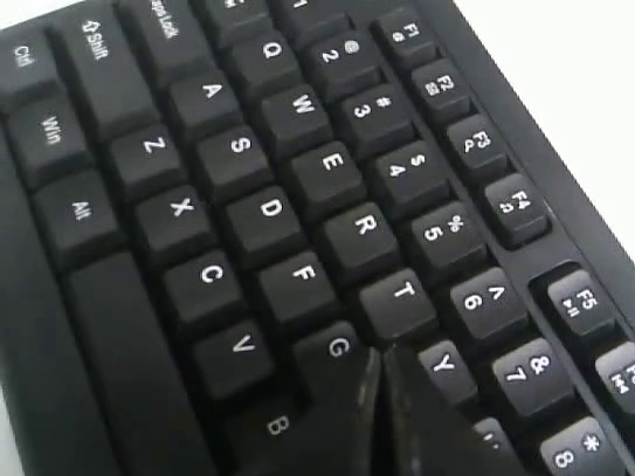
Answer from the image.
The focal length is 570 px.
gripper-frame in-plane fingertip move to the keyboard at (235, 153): Left: 3.5 cm, up: 4.8 cm.
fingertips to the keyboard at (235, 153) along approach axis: 4.4 cm.
